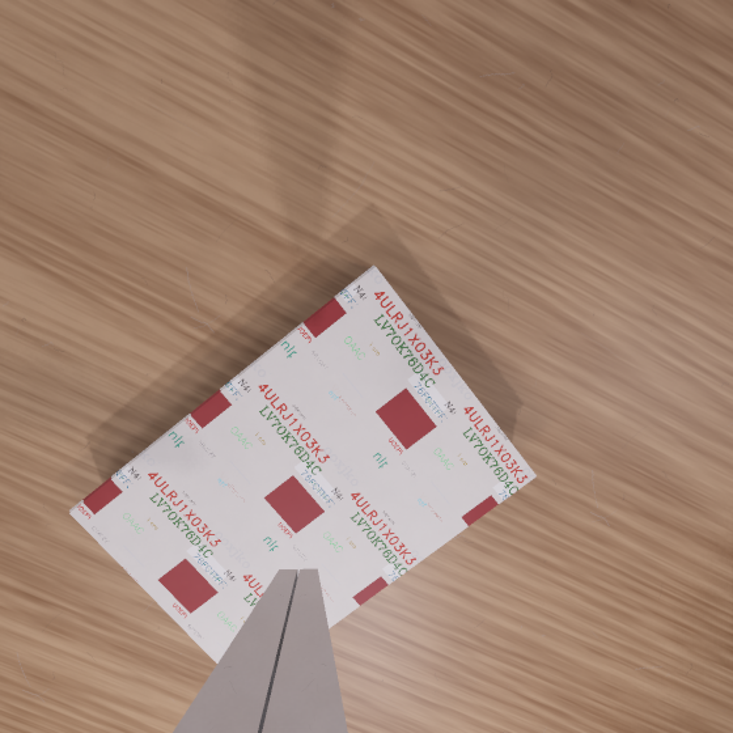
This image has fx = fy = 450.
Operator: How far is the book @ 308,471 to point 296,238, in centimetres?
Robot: 11.1 centimetres
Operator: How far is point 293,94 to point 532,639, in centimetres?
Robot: 31.1 centimetres
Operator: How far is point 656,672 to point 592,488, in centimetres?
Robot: 12.2 centimetres
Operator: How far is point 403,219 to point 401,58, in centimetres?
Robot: 7.1 centimetres
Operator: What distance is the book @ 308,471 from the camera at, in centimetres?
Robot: 20.7 centimetres
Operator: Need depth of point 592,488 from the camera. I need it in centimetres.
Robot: 24.4 centimetres
